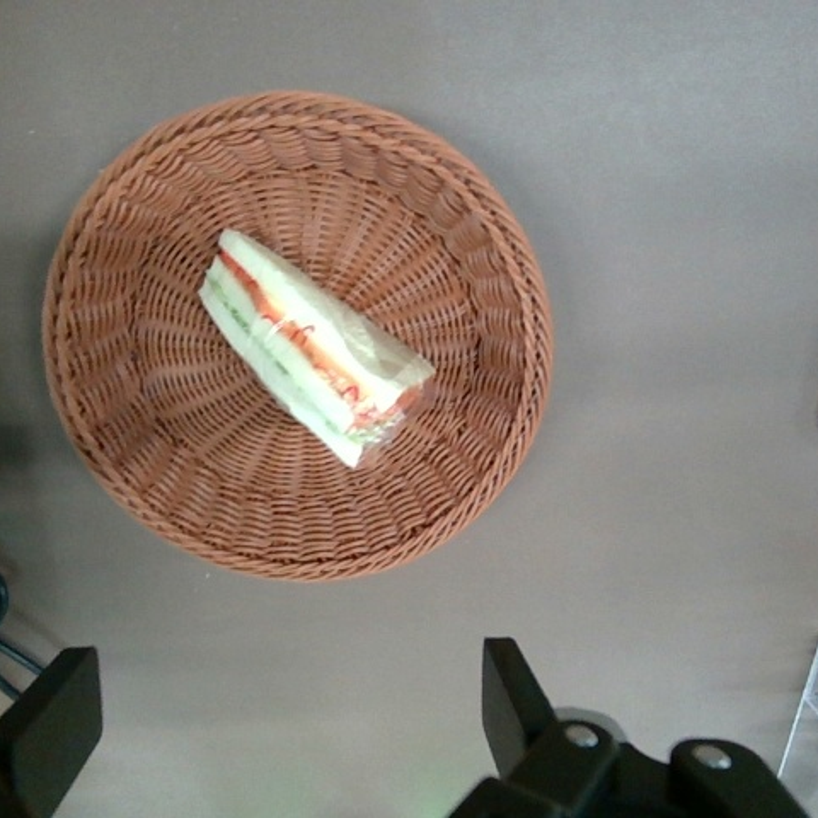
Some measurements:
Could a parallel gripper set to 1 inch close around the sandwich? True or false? false
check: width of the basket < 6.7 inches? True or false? false
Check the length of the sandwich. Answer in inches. 5.6 inches
